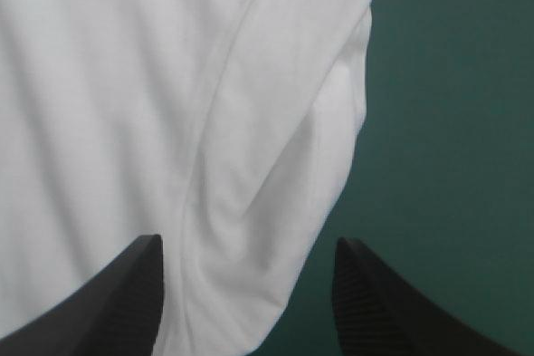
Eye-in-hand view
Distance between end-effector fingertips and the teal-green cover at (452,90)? 153 millimetres.
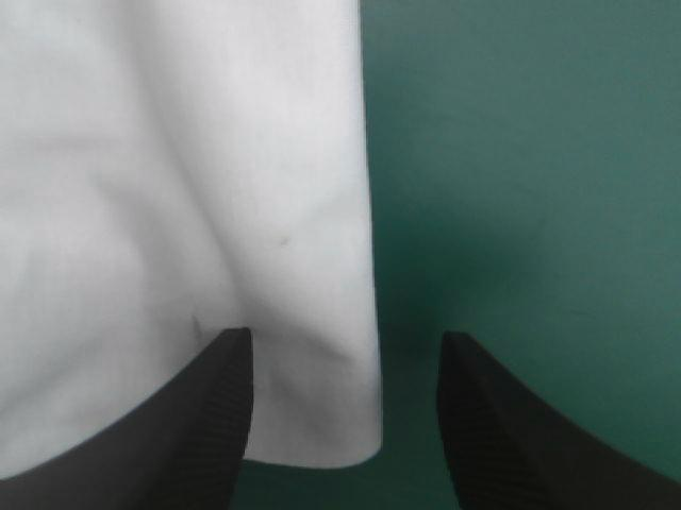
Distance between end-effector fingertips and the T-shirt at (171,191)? 58 millimetres.
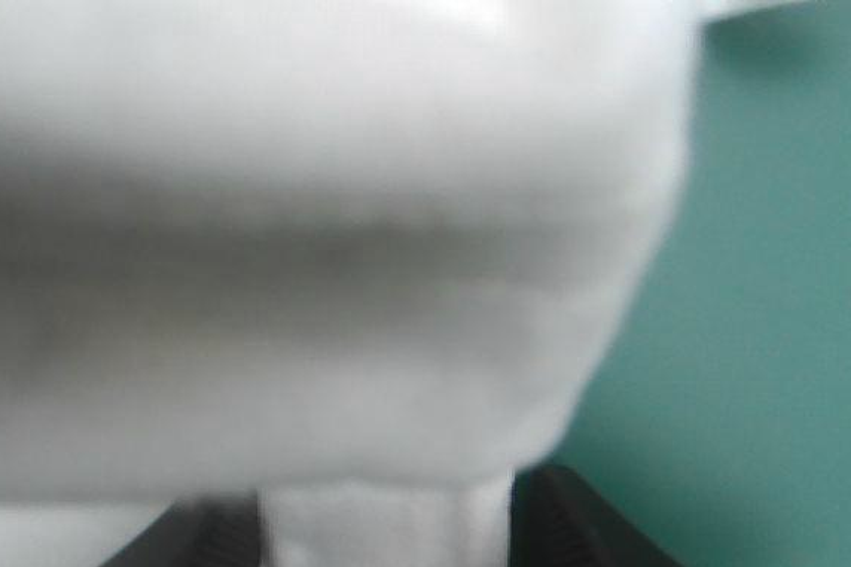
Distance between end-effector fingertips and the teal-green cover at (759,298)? 70 millimetres.
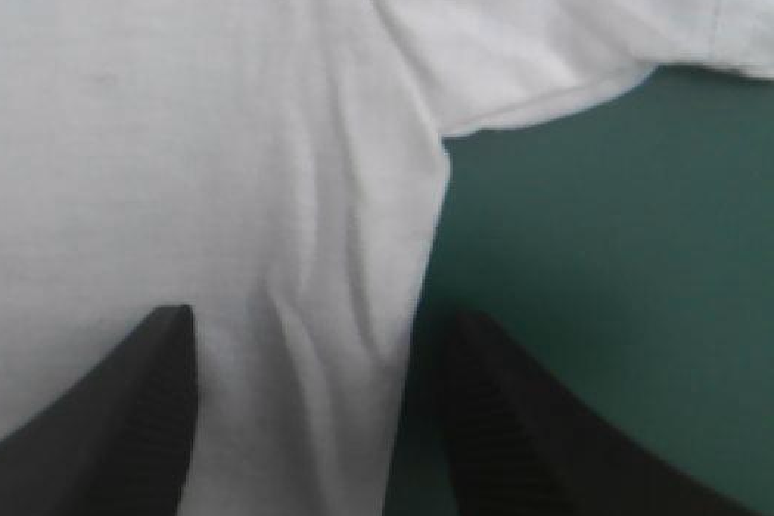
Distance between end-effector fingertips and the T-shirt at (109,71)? 59 millimetres.
